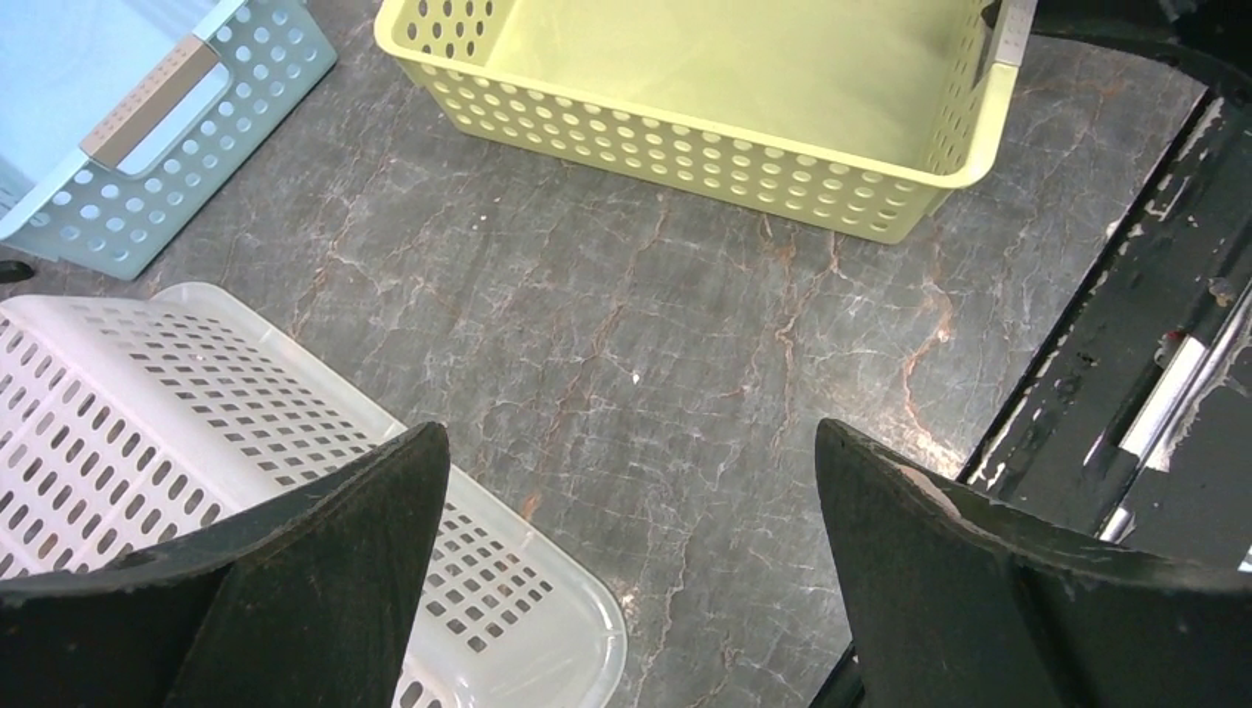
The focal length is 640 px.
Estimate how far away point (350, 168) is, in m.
0.390
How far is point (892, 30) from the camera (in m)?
0.376
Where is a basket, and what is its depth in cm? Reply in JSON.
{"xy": [127, 136], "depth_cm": 31.8}
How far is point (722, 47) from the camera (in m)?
0.384
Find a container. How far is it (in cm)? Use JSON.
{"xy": [806, 109], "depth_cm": 36.9}
